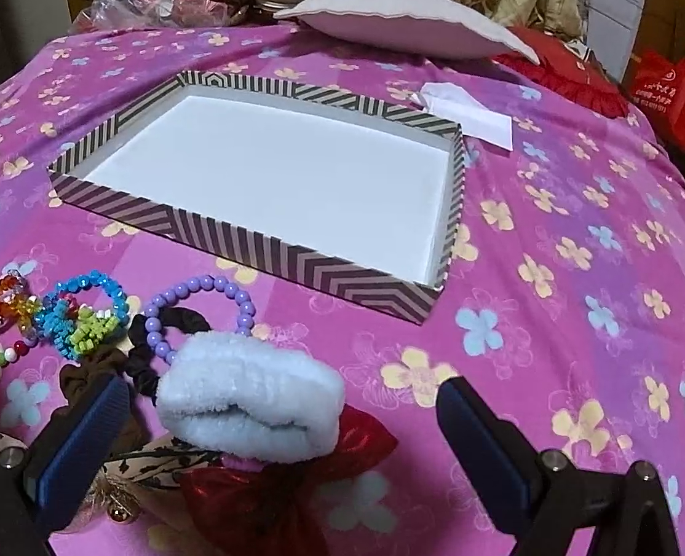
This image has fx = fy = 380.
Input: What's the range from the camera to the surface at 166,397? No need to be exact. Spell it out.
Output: Six inches.
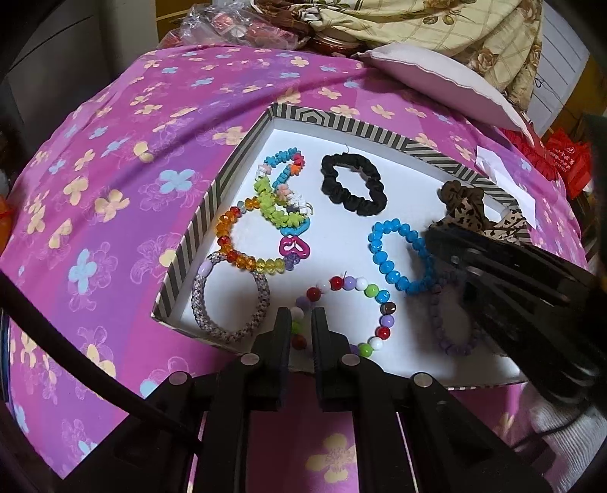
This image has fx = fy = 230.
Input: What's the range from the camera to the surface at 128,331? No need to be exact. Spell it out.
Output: Five inches.
